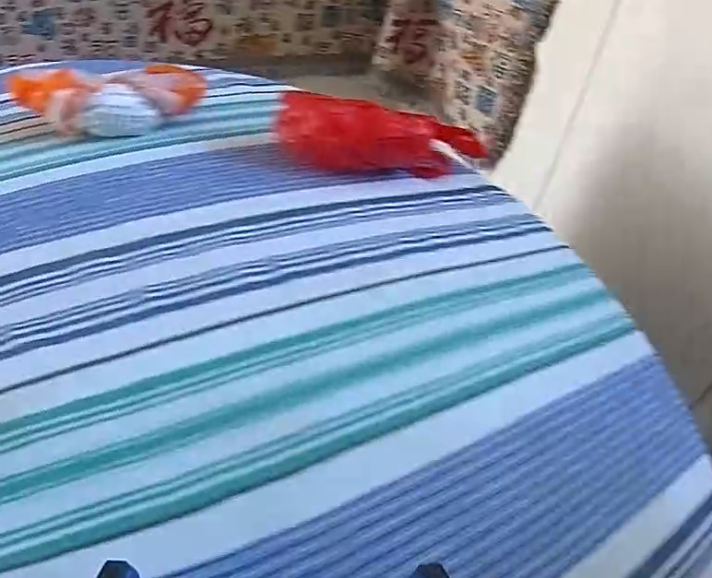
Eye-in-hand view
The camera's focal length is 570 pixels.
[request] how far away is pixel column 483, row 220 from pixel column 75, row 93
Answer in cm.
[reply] 22.5 centimeters
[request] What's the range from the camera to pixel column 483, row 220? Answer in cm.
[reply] 29.7 centimeters
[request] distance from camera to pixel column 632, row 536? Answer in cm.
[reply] 16.8 centimeters
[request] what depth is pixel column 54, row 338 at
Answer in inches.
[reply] 6.8 inches
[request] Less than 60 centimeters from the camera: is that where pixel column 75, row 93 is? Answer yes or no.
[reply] Yes
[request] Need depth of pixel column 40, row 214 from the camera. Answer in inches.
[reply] 8.8 inches
